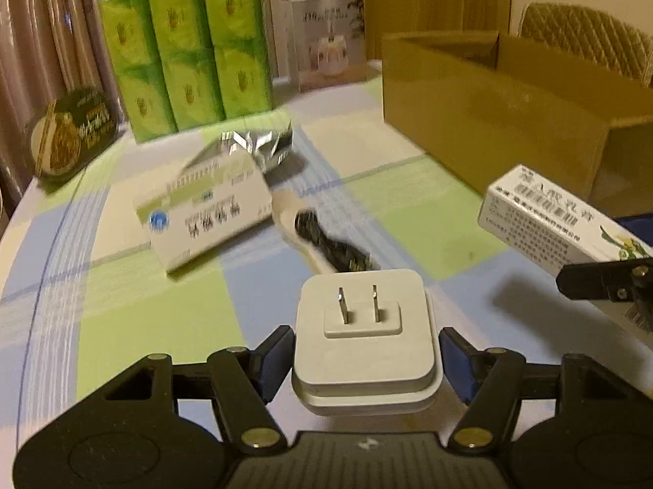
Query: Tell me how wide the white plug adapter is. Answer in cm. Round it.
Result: around 5 centimeters
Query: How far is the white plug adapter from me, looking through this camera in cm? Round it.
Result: around 12 centimeters
